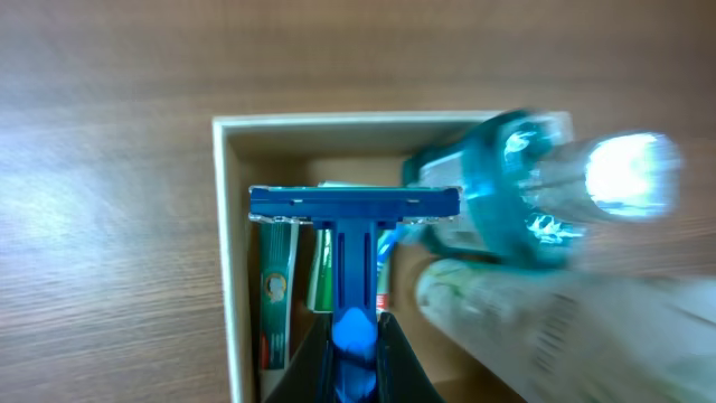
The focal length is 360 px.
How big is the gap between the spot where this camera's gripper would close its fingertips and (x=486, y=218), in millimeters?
112

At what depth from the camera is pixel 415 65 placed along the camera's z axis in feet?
1.04

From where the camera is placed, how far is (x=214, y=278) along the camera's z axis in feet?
0.87

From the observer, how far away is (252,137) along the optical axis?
0.21 metres

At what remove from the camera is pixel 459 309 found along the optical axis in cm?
21.6

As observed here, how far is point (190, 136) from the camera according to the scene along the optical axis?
0.894 ft

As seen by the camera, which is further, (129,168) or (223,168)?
(129,168)

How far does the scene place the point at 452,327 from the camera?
22.4 centimetres

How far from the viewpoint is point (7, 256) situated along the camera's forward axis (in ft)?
0.79

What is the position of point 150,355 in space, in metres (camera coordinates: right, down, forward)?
(-0.147, 0.107, 0.252)

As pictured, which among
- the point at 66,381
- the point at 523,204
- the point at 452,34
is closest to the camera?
the point at 523,204

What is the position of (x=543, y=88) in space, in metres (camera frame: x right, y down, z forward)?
(0.174, -0.108, 0.343)

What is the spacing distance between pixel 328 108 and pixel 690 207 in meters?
0.38

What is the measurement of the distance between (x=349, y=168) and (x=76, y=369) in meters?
0.24

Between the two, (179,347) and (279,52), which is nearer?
(179,347)

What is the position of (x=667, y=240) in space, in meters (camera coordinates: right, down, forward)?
(0.307, 0.037, 0.358)

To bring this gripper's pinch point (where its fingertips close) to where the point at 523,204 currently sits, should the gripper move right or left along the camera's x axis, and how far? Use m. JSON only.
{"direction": "right", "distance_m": 0.078}

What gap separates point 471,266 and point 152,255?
0.22 meters

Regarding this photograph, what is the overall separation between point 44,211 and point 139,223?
6.1 centimetres

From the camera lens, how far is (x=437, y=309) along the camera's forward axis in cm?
24.4

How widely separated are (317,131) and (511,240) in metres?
0.12

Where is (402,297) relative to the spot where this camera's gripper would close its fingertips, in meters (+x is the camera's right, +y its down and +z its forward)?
(0.035, 0.043, 0.198)

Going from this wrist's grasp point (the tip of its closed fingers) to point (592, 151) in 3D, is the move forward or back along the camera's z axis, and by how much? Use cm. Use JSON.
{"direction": "forward", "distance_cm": 4.7}

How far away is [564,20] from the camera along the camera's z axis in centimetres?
35.6

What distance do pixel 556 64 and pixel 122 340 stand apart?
435 millimetres

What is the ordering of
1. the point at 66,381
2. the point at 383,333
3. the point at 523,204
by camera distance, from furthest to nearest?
the point at 66,381 > the point at 523,204 > the point at 383,333

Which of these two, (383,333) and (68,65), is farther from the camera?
(68,65)
